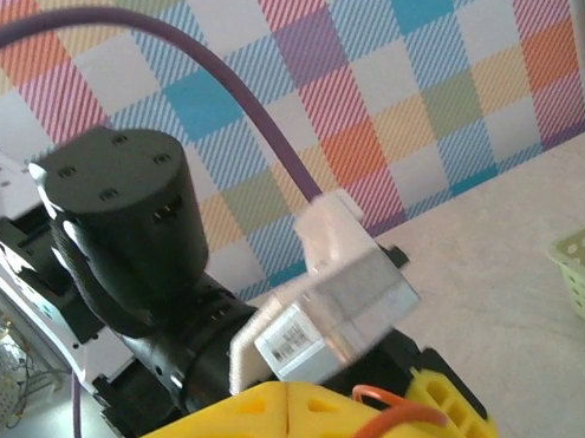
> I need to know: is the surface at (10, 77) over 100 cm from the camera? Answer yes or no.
no
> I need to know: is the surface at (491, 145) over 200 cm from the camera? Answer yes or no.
no
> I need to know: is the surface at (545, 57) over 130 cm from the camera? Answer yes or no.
no
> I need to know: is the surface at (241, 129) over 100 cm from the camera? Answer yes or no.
no
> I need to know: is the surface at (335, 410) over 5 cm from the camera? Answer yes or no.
yes
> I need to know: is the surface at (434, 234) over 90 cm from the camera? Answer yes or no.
no
